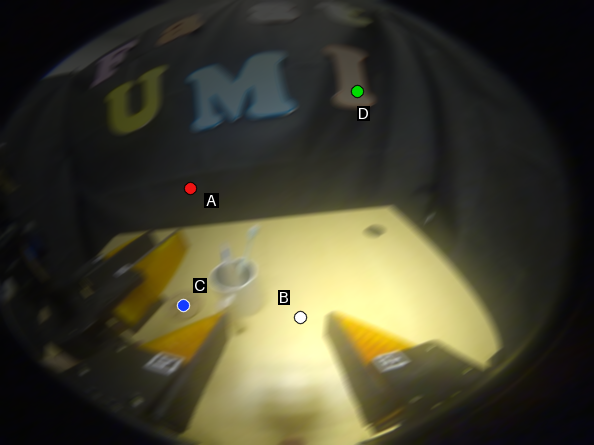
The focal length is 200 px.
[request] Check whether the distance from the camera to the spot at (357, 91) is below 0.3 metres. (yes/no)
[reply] No.
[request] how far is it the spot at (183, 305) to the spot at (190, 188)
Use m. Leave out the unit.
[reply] 0.492
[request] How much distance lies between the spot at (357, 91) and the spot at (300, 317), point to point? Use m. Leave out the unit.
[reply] 0.720
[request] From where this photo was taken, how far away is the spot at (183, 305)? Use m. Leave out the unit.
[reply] 0.323
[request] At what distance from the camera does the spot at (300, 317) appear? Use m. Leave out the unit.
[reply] 0.313
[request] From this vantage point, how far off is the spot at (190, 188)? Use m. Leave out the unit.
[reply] 0.643
